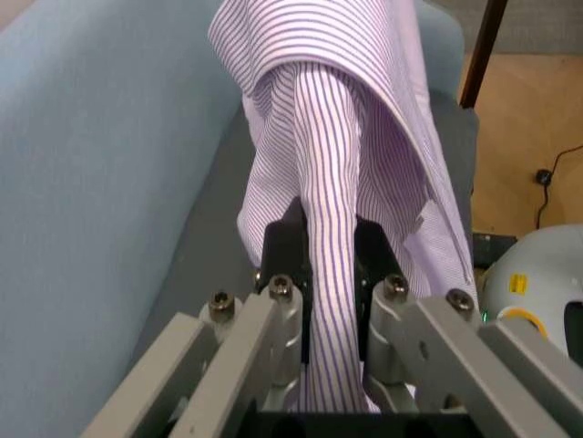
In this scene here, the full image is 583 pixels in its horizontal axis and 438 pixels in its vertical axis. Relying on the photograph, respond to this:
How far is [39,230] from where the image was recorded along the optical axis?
0.423 m

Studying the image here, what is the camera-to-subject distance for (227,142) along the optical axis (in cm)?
79.6

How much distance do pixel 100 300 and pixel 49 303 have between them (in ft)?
0.277

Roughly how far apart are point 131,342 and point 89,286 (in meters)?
0.140

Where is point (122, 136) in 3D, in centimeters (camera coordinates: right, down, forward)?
(-30.0, -11.4, 53.0)

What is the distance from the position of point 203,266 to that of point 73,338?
242 mm

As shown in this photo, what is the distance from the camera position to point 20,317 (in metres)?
0.407

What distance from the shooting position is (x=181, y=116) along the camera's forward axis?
2.172ft

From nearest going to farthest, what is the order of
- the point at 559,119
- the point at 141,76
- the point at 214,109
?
the point at 141,76 < the point at 214,109 < the point at 559,119

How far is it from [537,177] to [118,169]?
1.248m

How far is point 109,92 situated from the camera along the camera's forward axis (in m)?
0.502

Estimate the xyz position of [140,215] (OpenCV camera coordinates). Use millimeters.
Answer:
(-294, -7, 584)

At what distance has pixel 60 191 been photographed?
44.4 cm

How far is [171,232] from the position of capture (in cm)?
66.6

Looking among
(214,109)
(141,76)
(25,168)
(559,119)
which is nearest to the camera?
(25,168)

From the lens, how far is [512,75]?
4.067ft

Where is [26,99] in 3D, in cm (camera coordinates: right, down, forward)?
(-35.8, -12.5, 40.1)

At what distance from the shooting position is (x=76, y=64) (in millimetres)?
454

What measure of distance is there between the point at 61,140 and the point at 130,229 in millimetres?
166

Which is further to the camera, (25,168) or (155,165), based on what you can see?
(155,165)

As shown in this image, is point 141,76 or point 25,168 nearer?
point 25,168

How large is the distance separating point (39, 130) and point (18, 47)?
0.083m

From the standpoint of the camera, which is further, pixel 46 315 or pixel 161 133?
pixel 161 133
